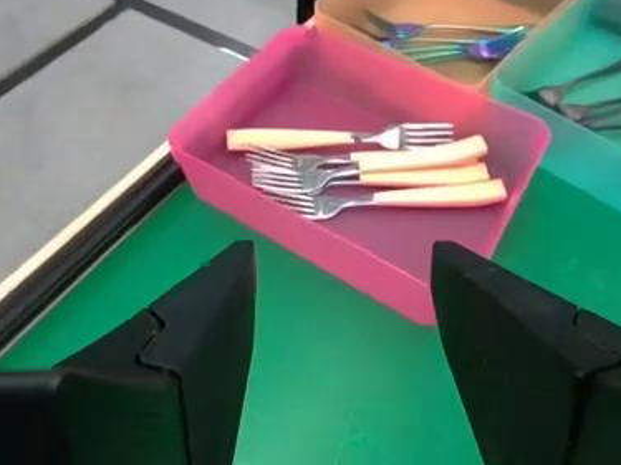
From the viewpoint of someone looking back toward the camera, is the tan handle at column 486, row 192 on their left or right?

left

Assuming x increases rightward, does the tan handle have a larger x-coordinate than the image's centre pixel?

yes

